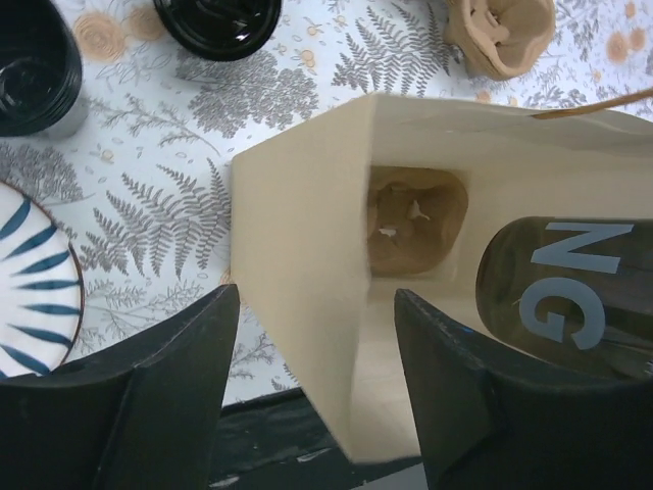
- if the hand moves 0.1m straight ahead, does it still fall short of the lidless black cup @ [44, 38]
= yep
- find the forward offset of the black lid @ [216, 30] from the fingertips along the gripper's pointing direction
(Unit: m) Just the number.
= 0.231
- Which direction, left or right, aligns the end effector with the lidless black cup @ [44, 38]?
= left
- Tell me whether the black lid @ [216, 30] is left or right of the end effector.
= left
